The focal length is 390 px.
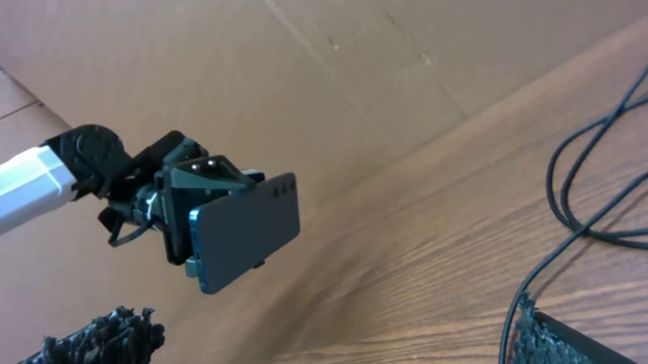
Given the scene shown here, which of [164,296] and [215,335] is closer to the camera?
[215,335]

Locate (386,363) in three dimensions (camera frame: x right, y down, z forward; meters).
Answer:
(0.058, 0.169, 0.351)

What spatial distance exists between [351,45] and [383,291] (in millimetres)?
385

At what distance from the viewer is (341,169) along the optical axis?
77.1 centimetres

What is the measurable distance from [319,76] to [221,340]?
50.0cm

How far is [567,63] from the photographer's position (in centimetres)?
50.3

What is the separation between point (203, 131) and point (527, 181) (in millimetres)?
663

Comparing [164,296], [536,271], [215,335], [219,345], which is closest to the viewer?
[536,271]

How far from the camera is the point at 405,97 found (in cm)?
63.0

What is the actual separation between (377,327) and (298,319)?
0.563ft

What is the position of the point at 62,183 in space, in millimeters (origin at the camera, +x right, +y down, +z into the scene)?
(-265, 2, 394)

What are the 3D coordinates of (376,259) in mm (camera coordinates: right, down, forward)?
(70, 102, 500)

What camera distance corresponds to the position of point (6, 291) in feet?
2.768

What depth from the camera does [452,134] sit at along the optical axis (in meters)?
0.609

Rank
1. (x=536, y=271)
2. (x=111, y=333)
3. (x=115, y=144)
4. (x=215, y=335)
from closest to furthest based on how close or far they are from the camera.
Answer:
(x=111, y=333) < (x=536, y=271) < (x=115, y=144) < (x=215, y=335)

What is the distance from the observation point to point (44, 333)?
85.5 centimetres

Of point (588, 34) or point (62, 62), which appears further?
point (62, 62)

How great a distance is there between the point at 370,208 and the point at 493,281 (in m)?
0.314

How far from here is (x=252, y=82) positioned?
72.0cm

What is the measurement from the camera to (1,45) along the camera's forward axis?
906mm

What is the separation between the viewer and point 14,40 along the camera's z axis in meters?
0.882

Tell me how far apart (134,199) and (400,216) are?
33.7cm

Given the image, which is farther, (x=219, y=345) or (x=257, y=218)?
(x=219, y=345)
